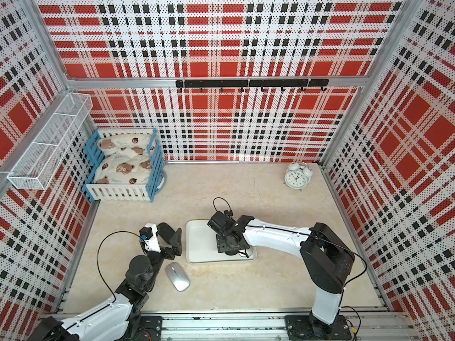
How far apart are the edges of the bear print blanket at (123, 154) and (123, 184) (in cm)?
17.8
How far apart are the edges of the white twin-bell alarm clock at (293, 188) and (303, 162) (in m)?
0.133
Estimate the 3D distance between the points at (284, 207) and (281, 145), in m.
0.347
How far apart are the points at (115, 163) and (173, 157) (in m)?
0.309
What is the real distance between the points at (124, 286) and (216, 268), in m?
0.349
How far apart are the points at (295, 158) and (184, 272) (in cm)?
83.6
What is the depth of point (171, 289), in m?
0.833
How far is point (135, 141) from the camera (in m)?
1.093
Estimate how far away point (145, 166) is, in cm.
109.1
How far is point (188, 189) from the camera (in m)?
1.117
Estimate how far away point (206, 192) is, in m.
1.121
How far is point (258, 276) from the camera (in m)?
0.863
